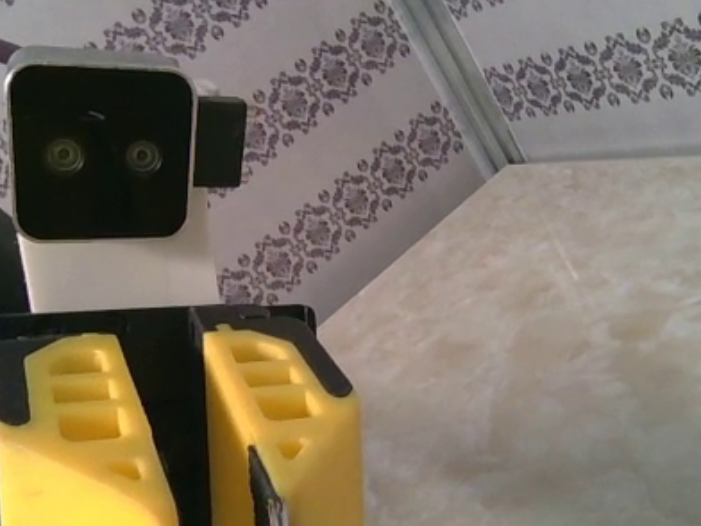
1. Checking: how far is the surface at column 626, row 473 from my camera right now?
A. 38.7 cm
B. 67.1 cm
A. 38.7 cm
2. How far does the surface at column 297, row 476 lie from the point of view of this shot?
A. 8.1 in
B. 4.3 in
B. 4.3 in
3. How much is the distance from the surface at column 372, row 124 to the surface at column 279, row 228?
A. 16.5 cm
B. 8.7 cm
A. 16.5 cm
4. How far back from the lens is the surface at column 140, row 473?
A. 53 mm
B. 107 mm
B. 107 mm
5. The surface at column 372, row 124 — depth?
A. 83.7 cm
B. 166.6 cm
A. 83.7 cm
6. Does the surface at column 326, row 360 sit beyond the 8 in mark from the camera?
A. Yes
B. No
B. No
